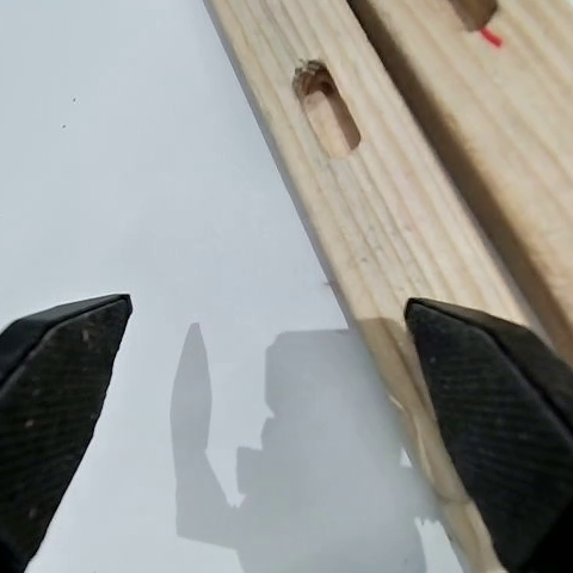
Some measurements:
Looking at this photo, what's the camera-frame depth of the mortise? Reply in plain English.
Measured from the camera, the mortise is 4 in away.

